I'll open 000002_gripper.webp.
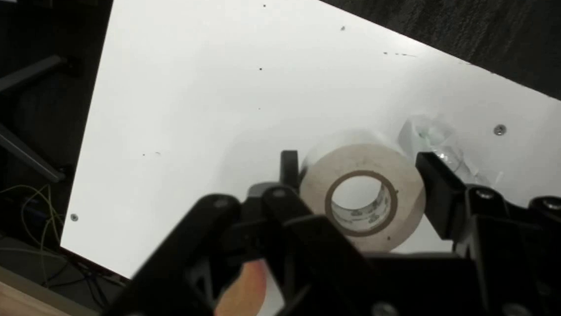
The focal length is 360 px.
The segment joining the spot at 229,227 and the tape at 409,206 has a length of 0.078 m.
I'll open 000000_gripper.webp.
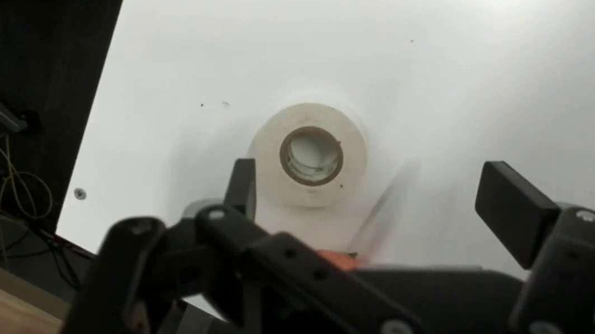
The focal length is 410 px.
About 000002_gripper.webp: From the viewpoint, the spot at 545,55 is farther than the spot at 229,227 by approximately 0.821 m.
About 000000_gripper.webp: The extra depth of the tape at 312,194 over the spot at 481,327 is 0.128 m.
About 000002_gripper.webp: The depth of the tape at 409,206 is 0.147 m.
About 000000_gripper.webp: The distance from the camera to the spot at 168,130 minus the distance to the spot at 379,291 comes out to 0.150 m.
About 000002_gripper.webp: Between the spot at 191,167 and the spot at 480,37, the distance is 0.938 m.
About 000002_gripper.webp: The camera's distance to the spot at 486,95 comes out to 0.252 m.
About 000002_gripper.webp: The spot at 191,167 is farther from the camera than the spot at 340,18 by 0.055 m.
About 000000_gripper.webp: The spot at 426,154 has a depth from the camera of 0.213 m.
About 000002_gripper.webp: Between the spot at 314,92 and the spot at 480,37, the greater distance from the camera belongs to the spot at 480,37.
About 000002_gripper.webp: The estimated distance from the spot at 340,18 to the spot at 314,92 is 0.056 m.
